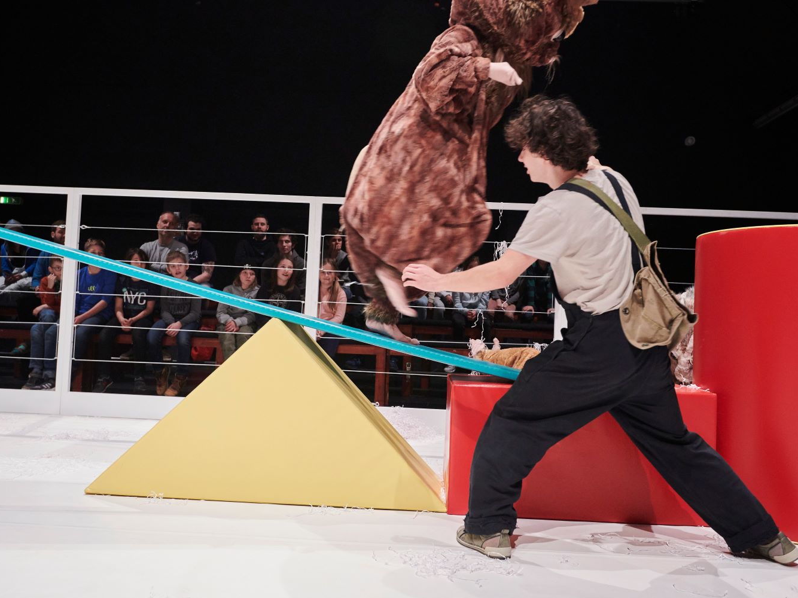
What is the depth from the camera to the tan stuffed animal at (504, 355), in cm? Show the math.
Edges: (468, 341), (537, 355)
True size across the view: about 21.9 cm
Size in the image = sqrt((537 - 468)^2 + (355 - 341)^2) = 70 px
Focal length: about 650 px
Depth = focal length * true size / size in the image = 650 * 21.9 / 70 = 203.4 cm
